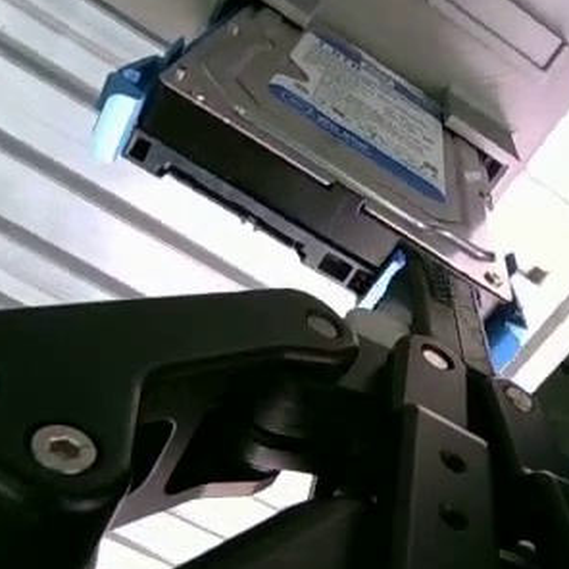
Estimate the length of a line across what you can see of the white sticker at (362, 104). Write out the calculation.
Actual size ≈ 5.6 cm
Opposite edges: (292, 57), (443, 158)
Apparent size = √((443 − 292)² + (158 − 57)²) = 182 px
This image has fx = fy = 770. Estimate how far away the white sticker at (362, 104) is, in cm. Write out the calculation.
Distance from the camera = focal length × actual size / apparent size = 770 × 5.6 / 182 = 23.7 cm
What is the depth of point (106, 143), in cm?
16.7
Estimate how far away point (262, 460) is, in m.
0.113
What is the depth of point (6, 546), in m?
0.073
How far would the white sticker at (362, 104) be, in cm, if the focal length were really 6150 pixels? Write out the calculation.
Distance from the camera = focal length × actual size / apparent size = 6150 × 5.6 / 182 = 189.2 cm
